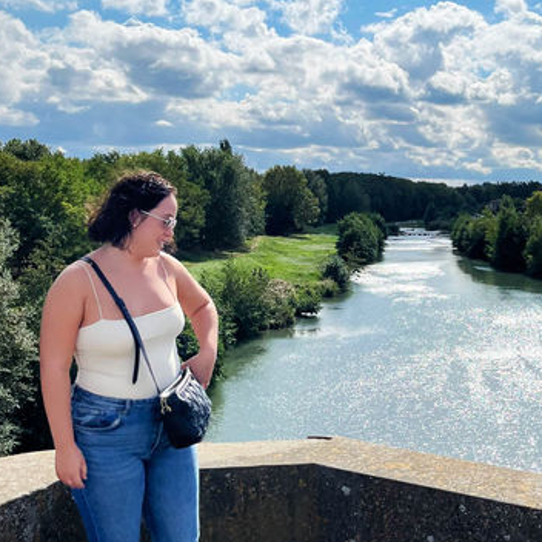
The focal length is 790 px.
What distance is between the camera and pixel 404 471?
387 centimetres

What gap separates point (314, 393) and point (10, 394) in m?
12.6

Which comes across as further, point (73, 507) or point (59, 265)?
point (59, 265)

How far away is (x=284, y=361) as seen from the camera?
38.8m

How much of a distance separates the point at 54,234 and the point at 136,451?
45118 millimetres

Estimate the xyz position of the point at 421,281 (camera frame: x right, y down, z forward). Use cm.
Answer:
(1332, 90, 6889)

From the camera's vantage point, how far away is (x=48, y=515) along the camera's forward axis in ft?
12.5

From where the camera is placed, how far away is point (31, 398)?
2494cm

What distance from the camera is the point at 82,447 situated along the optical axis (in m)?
3.41

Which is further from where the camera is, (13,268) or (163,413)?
(13,268)

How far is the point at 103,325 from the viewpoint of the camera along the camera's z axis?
10.9ft

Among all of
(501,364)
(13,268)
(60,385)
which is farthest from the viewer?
(13,268)

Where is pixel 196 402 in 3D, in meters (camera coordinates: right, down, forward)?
(-0.32, 0.57, 3.45)

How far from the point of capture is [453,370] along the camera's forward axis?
1372 inches

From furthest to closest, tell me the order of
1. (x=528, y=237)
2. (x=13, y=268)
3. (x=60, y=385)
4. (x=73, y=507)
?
1. (x=528, y=237)
2. (x=13, y=268)
3. (x=73, y=507)
4. (x=60, y=385)

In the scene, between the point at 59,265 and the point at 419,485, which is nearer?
the point at 419,485

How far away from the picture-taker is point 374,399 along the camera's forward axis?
101 feet

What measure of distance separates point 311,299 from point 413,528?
4971 cm

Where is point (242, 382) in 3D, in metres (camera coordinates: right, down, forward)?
(-1.22, 4.95, 35.28)

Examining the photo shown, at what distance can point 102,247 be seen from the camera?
3540mm

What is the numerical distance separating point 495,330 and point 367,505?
4185 centimetres

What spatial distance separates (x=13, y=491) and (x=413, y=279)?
68.3m

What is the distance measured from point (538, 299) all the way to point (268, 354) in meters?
25.8
